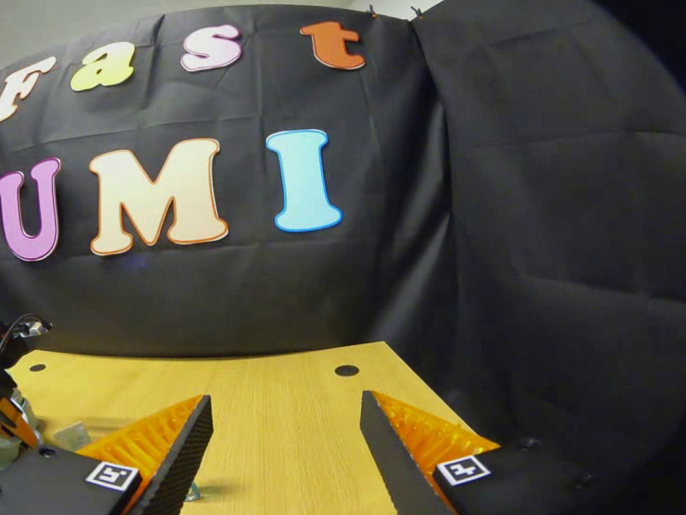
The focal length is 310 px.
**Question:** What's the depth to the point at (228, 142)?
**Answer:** 759 millimetres.

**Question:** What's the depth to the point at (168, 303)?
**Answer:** 702 millimetres.

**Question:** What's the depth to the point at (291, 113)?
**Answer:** 823 millimetres.

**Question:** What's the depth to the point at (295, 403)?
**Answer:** 548 millimetres.

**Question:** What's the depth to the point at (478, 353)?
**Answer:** 864 millimetres.

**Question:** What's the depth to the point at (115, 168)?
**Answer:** 633 millimetres.

